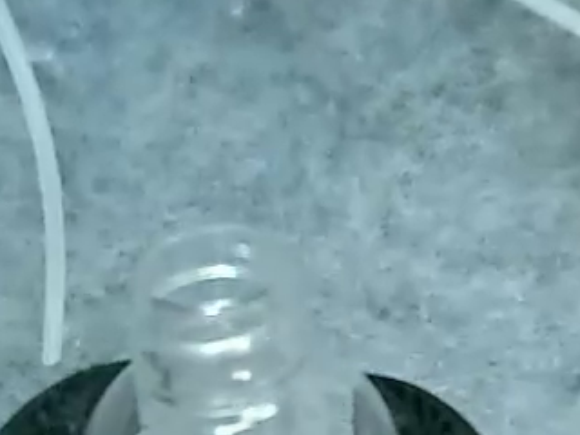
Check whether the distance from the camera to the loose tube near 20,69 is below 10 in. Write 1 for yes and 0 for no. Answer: 1
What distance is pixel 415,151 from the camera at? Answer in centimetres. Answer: 14.6 cm or so.
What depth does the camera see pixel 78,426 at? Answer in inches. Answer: Somewhere near 4.1 in.
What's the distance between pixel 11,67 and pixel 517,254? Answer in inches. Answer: Roughly 3.8 in in a straight line.
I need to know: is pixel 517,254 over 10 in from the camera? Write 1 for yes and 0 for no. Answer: 0
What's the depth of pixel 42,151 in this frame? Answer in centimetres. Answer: I'd estimate 14.6 cm.
